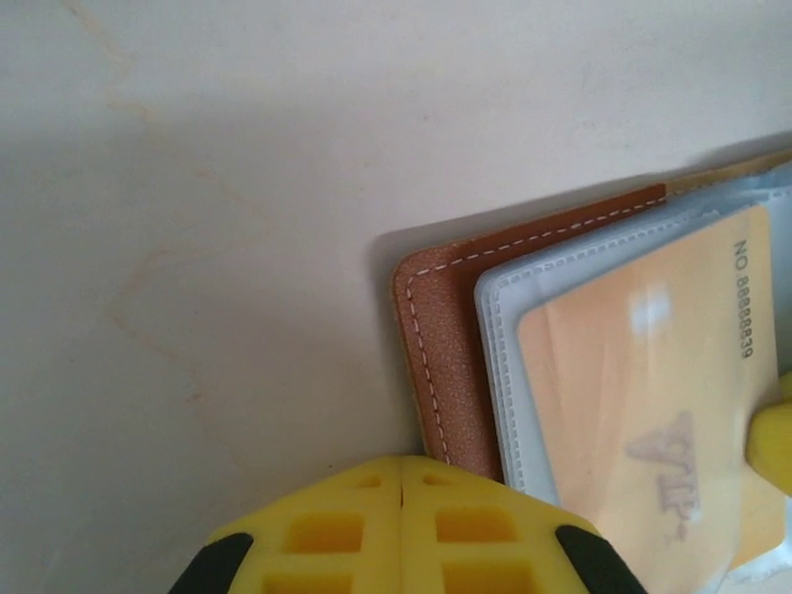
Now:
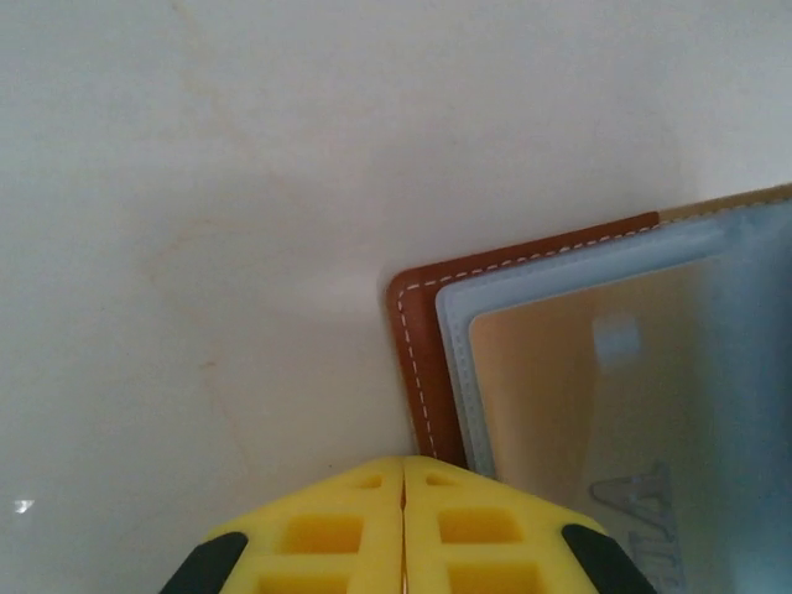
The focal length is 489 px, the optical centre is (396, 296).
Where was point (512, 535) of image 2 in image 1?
on the gripper
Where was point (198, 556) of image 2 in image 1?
on the gripper
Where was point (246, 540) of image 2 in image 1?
on the gripper
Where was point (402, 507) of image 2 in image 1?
on the gripper
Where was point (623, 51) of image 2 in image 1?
out of view
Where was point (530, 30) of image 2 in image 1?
out of view
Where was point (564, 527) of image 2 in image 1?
on the gripper
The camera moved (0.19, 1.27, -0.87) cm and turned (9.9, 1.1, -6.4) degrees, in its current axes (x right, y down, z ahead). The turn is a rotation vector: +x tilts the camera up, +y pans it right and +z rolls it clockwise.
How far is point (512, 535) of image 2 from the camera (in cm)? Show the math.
Same point in image 1: it moves with the camera, so can't triangulate
Estimated depth ≈ 6.7 cm
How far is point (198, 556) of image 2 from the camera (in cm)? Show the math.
Same point in image 1: it moves with the camera, so can't triangulate
Estimated depth ≈ 5.8 cm
